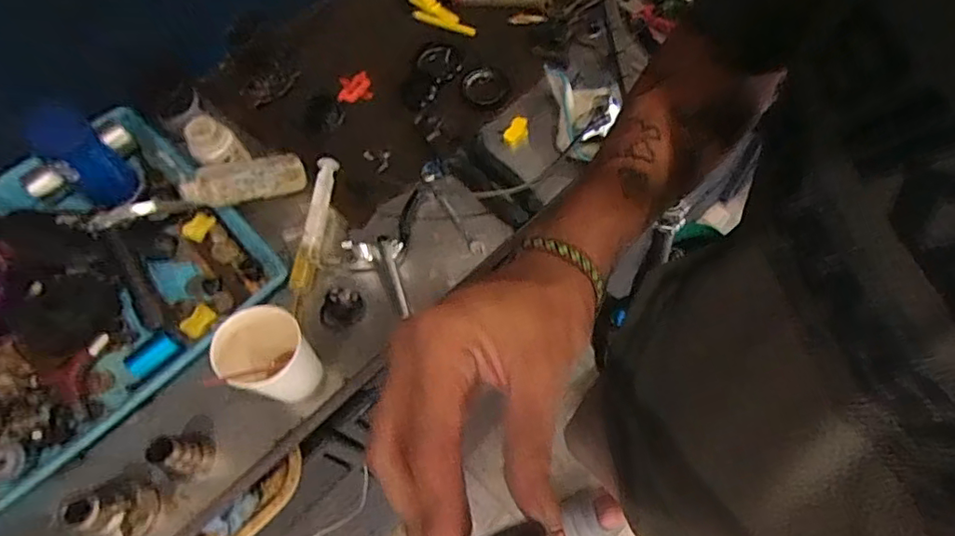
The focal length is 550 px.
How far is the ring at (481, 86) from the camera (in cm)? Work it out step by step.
Edges: (460, 88), (509, 88)
Real span across the view ≈ 5.8 cm
Span in the image = 509 − 460 = 49 px
Distance = focal length × real span / span in the image = 550 × 5.8 / 49 = 65.1 cm
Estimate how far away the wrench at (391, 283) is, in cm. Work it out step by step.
Edges: (382, 238), (403, 319)
Real span across the view ≈ 8.6 cm
Span in the image = √((403 − 382)² + (319 − 238)²) = 84 px
Distance = focal length × real span / span in the image = 550 × 8.6 / 84 = 56.3 cm
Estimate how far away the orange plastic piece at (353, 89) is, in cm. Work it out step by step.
Edges: (337, 95), (373, 95)
Real span across the view ≈ 4.3 cm
Span in the image = 373 − 337 = 36 px
Distance = focal length × real span / span in the image = 550 × 4.3 / 36 = 65.7 cm
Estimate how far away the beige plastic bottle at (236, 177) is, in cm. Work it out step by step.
Edges: (180, 193), (305, 171)
Real span across the view ≈ 12.9 cm
Span in the image = √((305 − 180)² + (193 − 171)²) = 127 px
Distance = focal length × real span / span in the image = 550 × 12.9 / 127 = 55.9 cm
